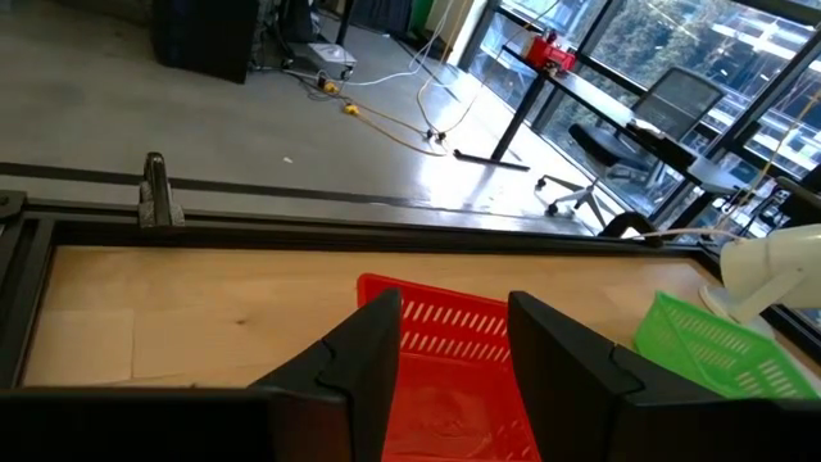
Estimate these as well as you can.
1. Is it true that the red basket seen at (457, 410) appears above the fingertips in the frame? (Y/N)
N
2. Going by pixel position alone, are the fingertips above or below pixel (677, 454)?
above
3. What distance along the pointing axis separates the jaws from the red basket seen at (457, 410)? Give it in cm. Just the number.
12
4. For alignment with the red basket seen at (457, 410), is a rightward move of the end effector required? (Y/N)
Y
